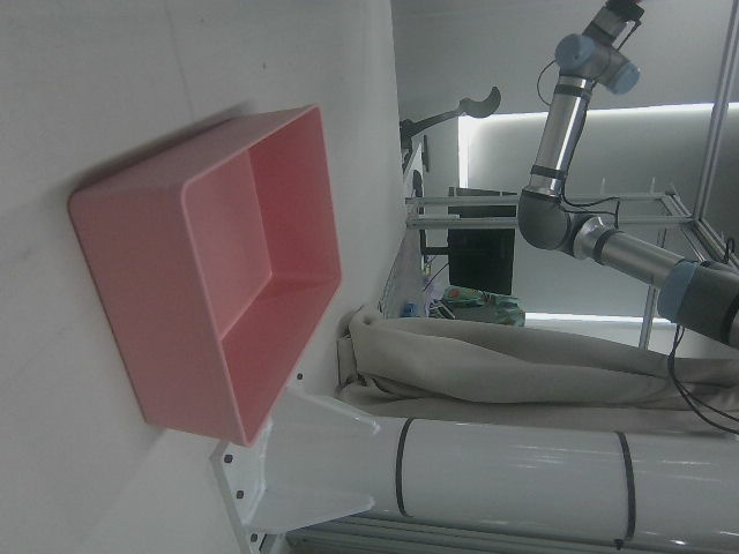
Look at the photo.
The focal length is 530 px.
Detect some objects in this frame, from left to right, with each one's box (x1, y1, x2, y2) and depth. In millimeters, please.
- pink plastic box: [69, 106, 341, 444]; 594 mm
- beige curtain: [338, 308, 739, 432]; 1013 mm
- metal frame: [406, 0, 739, 349]; 1494 mm

